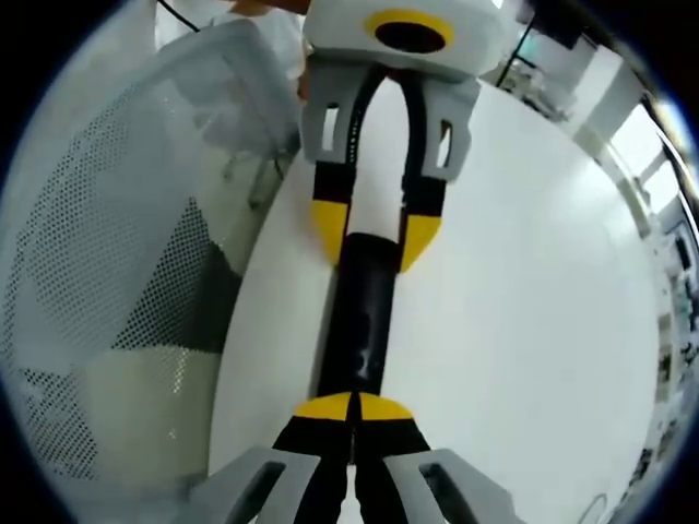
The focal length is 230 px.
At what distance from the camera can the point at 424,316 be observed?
0.513ft

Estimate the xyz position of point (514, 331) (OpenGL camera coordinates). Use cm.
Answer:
(14.0, -4.5, -15.8)

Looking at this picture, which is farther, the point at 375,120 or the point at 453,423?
the point at 375,120

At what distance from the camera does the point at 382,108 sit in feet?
0.80

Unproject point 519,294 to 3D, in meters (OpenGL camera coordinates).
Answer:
(0.153, -0.014, -0.170)

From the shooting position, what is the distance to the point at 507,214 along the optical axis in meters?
0.20

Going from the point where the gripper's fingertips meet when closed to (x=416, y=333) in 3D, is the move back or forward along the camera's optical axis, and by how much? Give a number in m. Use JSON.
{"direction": "forward", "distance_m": 0.024}

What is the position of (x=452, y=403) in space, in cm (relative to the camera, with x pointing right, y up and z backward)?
(7.2, -8.9, -13.6)

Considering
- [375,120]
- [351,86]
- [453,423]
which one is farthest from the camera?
[375,120]

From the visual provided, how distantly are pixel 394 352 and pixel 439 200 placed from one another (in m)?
0.10

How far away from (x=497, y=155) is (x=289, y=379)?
0.35m

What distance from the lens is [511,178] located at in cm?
22.6

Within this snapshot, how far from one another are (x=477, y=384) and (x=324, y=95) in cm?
21.3

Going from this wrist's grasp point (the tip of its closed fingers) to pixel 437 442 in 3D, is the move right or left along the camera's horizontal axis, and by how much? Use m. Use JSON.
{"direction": "right", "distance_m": 0.050}

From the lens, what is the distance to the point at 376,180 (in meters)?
0.19

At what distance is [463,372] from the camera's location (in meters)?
0.14

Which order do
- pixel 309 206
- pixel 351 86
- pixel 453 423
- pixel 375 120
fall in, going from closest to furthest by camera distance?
pixel 351 86
pixel 453 423
pixel 309 206
pixel 375 120

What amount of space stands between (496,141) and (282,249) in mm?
344

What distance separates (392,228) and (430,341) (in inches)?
3.55

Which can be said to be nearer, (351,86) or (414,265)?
(351,86)

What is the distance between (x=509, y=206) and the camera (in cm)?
20.6

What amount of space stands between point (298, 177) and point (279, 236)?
62 millimetres

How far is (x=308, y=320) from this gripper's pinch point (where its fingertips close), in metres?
0.05

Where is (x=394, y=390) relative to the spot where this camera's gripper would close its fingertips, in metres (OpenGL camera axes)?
(0.017, -0.018, -0.010)

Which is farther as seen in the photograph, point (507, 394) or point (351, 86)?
point (507, 394)

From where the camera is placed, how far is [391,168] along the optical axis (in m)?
0.20

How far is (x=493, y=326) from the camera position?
0.16 meters
